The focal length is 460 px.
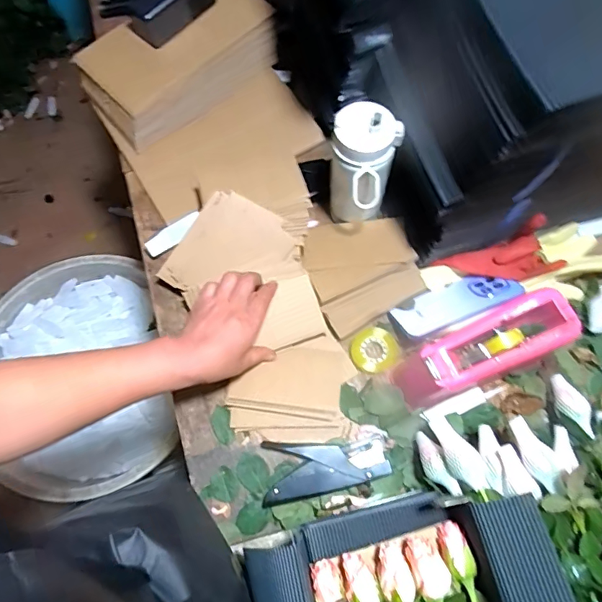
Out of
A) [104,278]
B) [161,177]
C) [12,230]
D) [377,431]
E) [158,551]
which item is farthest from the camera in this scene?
[12,230]

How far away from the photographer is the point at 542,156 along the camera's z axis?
0.421m

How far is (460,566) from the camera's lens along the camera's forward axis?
396 millimetres

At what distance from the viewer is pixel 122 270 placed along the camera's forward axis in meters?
1.162

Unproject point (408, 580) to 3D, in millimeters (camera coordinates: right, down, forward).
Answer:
(90, 233, 387)

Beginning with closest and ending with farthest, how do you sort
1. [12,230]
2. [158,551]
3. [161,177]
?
[158,551] → [161,177] → [12,230]

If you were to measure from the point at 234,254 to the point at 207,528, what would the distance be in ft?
1.071

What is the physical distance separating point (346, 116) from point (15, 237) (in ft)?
5.047

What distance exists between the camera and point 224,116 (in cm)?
70.7

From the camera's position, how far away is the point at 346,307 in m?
0.602

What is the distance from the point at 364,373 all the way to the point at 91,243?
1.321 metres

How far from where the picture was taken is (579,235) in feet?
2.140

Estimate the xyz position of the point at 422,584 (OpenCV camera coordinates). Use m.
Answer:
(0.101, 0.236, 0.386)

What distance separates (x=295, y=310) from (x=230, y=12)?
1.562 ft

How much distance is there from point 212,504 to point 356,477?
6.90 inches

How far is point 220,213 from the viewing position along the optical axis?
609 mm

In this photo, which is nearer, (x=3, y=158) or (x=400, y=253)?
(x=400, y=253)

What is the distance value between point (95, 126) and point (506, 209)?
1520 millimetres

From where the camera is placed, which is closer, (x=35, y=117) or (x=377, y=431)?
(x=377, y=431)

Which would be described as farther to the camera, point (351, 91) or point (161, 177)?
point (161, 177)

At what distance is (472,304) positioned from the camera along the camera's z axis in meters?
0.589

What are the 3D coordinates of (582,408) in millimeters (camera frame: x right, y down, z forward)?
(324, 124, 532)

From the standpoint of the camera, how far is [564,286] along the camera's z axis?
2.005ft
